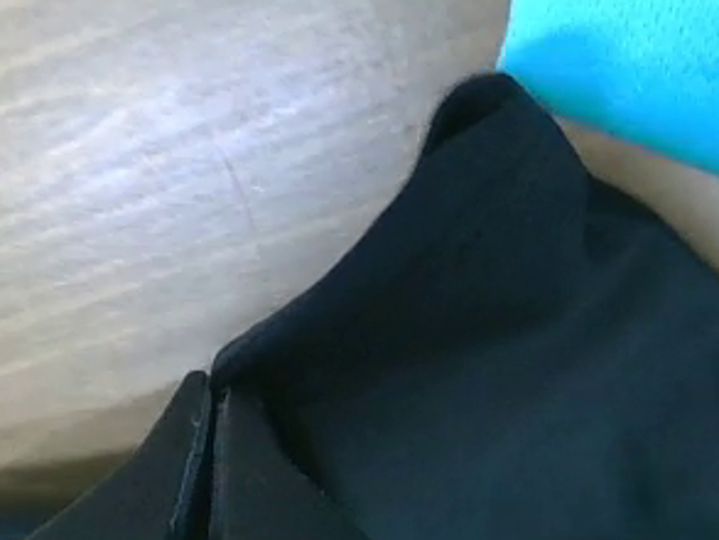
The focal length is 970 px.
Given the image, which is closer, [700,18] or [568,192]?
[700,18]

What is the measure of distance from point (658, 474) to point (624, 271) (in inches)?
1.95

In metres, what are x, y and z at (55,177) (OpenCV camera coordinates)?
(-0.083, -0.025, 0.257)

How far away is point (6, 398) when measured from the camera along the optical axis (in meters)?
0.285

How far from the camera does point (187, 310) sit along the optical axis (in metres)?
0.261

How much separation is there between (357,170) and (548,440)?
3.06 inches

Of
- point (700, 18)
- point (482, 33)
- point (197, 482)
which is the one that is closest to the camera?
point (197, 482)

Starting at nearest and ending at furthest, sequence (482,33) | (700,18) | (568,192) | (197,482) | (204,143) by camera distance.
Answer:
1. (197,482)
2. (700,18)
3. (568,192)
4. (482,33)
5. (204,143)

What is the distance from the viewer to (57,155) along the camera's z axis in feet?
0.836

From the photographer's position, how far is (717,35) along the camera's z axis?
0.415ft

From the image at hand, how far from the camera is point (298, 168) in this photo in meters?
0.240

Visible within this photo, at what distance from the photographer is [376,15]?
0.734 feet

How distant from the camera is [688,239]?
22.4 cm

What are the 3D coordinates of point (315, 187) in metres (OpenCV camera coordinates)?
(-0.011, -0.020, 0.241)

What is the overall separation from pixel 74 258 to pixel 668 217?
154 millimetres

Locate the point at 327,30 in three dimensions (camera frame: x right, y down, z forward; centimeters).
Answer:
(-0.8, -5.6, 22.7)

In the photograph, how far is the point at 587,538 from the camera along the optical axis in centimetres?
23.5

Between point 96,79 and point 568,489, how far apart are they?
155 mm

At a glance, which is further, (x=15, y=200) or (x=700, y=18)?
(x=15, y=200)

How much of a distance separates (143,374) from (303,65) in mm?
100

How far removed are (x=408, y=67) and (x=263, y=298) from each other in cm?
7.1

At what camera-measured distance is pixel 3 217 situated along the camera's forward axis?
10.44 inches

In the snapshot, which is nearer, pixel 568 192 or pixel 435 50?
pixel 568 192
